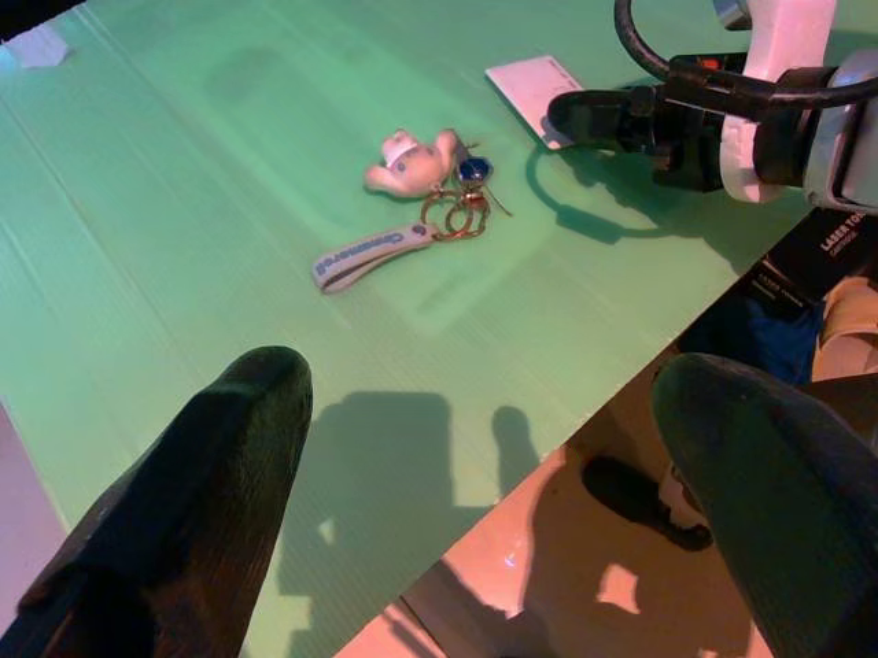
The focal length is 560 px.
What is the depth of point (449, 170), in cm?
30.3
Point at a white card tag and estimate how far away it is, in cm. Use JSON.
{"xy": [339, 267], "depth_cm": 27.8}
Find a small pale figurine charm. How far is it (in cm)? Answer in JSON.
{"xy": [416, 170], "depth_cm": 29.5}
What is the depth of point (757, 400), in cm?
7.7
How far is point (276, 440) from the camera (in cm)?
8.3
